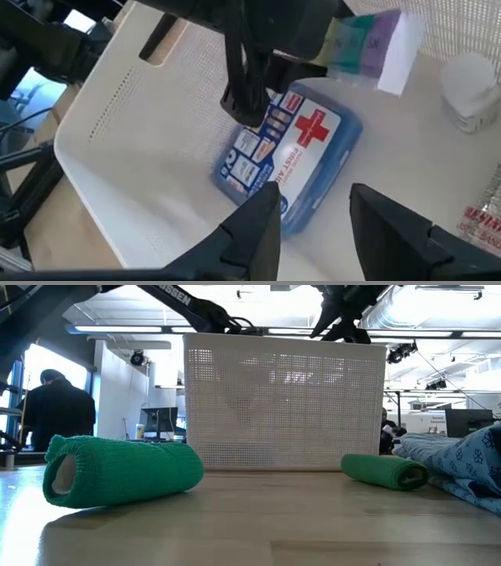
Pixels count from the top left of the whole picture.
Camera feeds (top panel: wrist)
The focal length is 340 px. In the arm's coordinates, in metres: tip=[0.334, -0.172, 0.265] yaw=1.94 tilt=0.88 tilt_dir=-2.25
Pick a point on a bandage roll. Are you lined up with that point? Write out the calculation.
Bandage roll: pixel (497, 214)
Where the gripper would land, going straight down: (441, 246)
Offset right in the picture: about 0.050 m
Offset up in the picture: about 0.021 m
Picture right, in the arm's axes = (cos(yaw), sin(yaw)) = (cos(1.94), sin(1.94)) = (-0.361, 0.933)
Picture up, in the arm's axes = (-sin(yaw), cos(yaw)) = (-0.933, -0.361)
Move = offset right * picture right + offset up * picture up = 0.050 * (-0.361, 0.933) + 0.021 * (-0.933, -0.361) = (-0.038, 0.039) m
New position = tip + move = (0.334, -0.172) + (-0.038, 0.039) = (0.296, -0.133) m
Length of the move = sqrt((-0.038)^2 + 0.039^2) = 0.054 m
Lined up (within 0.02 m)? 0.054 >= 0.02, so no
